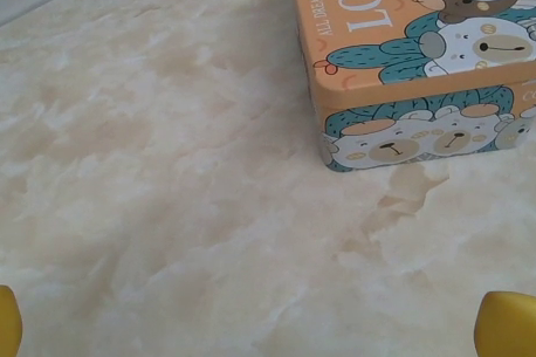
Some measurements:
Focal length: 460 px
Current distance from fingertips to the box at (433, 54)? It measures 192 mm.
